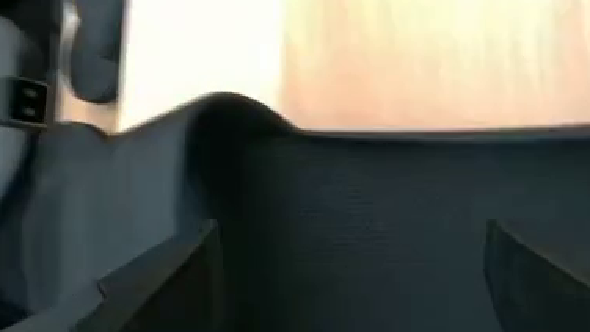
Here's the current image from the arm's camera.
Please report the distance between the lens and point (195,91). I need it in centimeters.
Approximately 21.2 cm.
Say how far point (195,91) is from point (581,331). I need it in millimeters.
Around 170 mm, point to point.
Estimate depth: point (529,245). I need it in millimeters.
I'd say 89 mm.
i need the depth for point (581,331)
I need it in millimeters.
I'd say 75 mm.
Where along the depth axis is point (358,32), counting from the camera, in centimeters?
The depth is 17.8 cm.
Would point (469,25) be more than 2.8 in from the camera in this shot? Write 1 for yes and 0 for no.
1
